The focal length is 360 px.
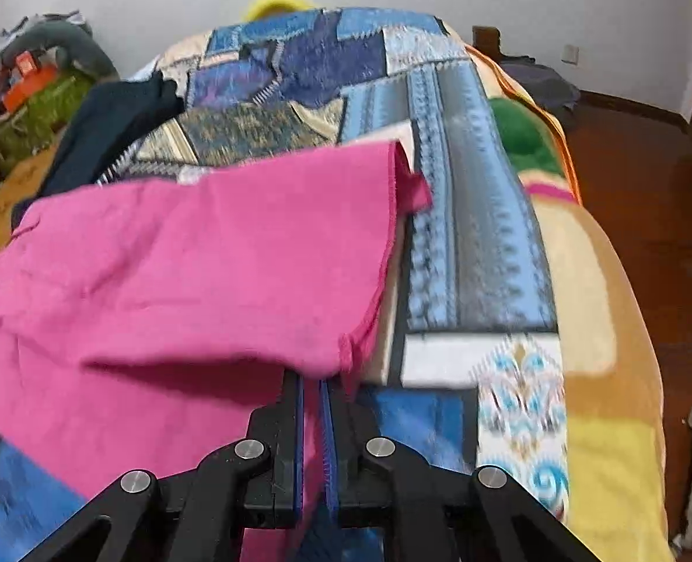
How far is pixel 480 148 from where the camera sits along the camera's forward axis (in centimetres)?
30.6

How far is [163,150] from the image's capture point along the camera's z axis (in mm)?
371

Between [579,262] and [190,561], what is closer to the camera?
[190,561]

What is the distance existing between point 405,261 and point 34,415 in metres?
0.23

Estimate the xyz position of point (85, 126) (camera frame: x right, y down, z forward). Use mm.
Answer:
(-422, -265, 442)

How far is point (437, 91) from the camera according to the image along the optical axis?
380 millimetres

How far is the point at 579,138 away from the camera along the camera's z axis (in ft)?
3.88

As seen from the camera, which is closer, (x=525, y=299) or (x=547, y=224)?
(x=525, y=299)

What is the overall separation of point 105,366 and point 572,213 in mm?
295

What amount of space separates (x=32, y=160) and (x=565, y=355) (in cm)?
120.3

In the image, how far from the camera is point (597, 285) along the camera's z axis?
0.575ft

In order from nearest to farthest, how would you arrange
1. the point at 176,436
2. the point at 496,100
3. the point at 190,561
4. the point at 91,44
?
the point at 190,561 → the point at 176,436 → the point at 496,100 → the point at 91,44

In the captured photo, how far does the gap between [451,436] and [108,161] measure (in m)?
0.46

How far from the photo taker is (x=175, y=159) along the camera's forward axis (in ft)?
1.20

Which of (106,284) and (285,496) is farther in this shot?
(106,284)

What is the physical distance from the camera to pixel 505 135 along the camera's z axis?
307 millimetres

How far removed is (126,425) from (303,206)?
0.15 meters

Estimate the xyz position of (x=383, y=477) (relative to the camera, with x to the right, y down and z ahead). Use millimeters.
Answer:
(9, 43, 70)

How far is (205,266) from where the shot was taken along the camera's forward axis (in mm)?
195

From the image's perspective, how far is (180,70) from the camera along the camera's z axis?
610 mm

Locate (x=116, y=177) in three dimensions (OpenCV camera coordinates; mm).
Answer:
(-264, -124, 347)

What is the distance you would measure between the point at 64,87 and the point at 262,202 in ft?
5.69

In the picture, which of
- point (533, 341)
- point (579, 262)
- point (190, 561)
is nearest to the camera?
point (190, 561)
